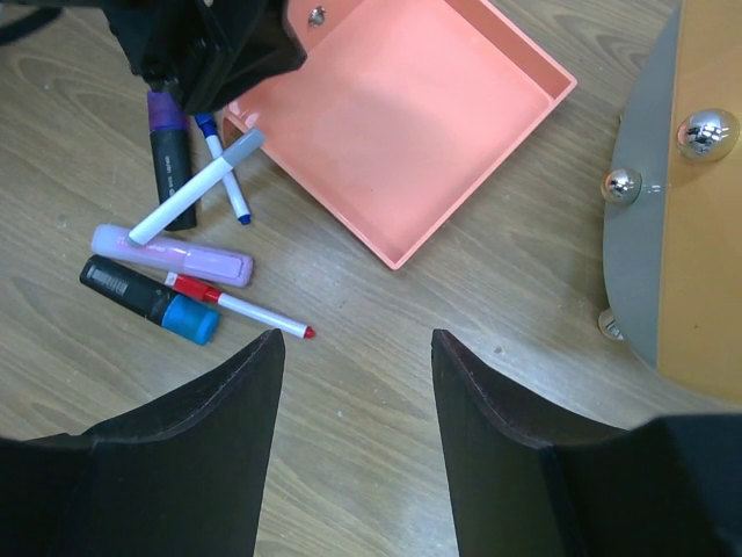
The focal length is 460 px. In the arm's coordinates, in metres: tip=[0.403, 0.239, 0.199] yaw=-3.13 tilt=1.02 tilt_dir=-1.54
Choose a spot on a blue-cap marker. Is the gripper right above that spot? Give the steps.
Blue-cap marker: pixel (153, 301)
Where the gripper would land: (372, 346)
Error right in the image ~ -0.154 m
Error up in the image ~ 0.033 m
Image right, in the arm's axes = (cos(yaw), sin(yaw)) = (cos(-3.13), sin(-3.13)) = (-1.000, -0.012)
Image up, in the arm's axes = (-sin(yaw), cos(yaw)) = (0.012, -1.000)
Move = error right * image right + error up * image up = -0.154 * (-1.000, -0.012) + 0.033 * (0.012, -1.000) = (0.154, -0.031) m
Target = tip + move = (0.403, 0.239) + (0.154, -0.031) = (0.557, 0.208) m
Length of the move = sqrt(0.154**2 + (-0.031)**2) = 0.157 m
Lined up (within 0.02 m)? 0.157 >= 0.02, so no
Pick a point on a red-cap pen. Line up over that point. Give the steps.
Red-cap pen: pixel (199, 290)
Where the gripper would land: (372, 346)
Error right in the image ~ -0.122 m
Error up in the image ~ 0.040 m
Image right, in the arm's axes = (cos(yaw), sin(yaw)) = (cos(-3.13), sin(-3.13)) = (-1.000, -0.012)
Image up, in the arm's axes = (-sin(yaw), cos(yaw)) = (0.012, -1.000)
Move = error right * image right + error up * image up = -0.122 * (-1.000, -0.012) + 0.040 * (0.012, -1.000) = (0.122, -0.039) m
Target = tip + move = (0.403, 0.239) + (0.122, -0.039) = (0.525, 0.200) m
Length of the move = sqrt(0.122**2 + (-0.039)**2) = 0.128 m
Lined up before the move (within 0.02 m)? 0.128 >= 0.02, so no
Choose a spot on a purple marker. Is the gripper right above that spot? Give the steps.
Purple marker: pixel (168, 124)
Where the gripper would land: (372, 346)
Error right in the image ~ -0.149 m
Error up in the image ~ 0.163 m
Image right, in the arm's axes = (cos(yaw), sin(yaw)) = (cos(-3.13), sin(-3.13)) = (-1.000, -0.012)
Image up, in the arm's axes = (-sin(yaw), cos(yaw)) = (0.012, -1.000)
Move = error right * image right + error up * image up = -0.149 * (-1.000, -0.012) + 0.163 * (0.012, -1.000) = (0.151, -0.161) m
Target = tip + move = (0.403, 0.239) + (0.151, -0.161) = (0.554, 0.078) m
Length of the move = sqrt(0.151**2 + (-0.161)**2) = 0.221 m
Lined up (within 0.02 m)? 0.221 >= 0.02, so no
